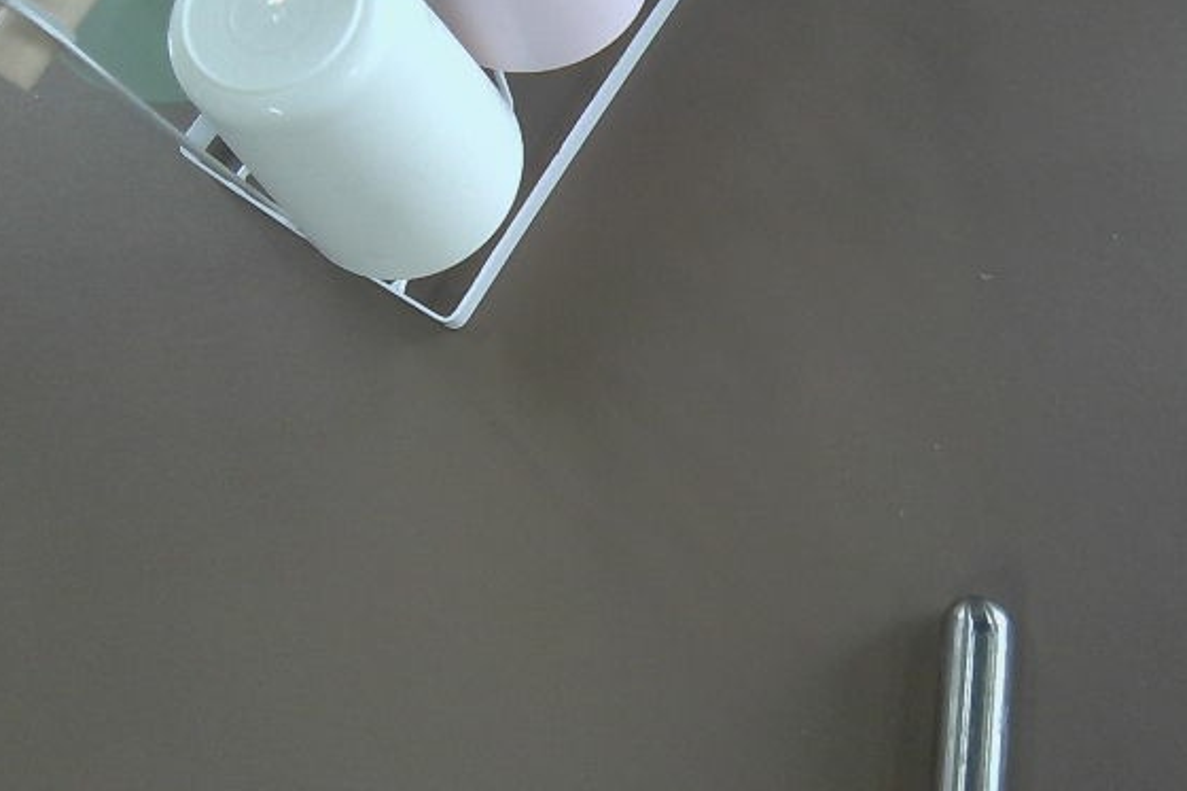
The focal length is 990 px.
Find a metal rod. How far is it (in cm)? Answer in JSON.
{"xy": [978, 633], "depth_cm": 34.0}
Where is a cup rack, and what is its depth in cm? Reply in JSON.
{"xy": [619, 64], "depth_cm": 39.2}
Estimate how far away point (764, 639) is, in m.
0.360
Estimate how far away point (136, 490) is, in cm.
37.9
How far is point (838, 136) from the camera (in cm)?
38.6
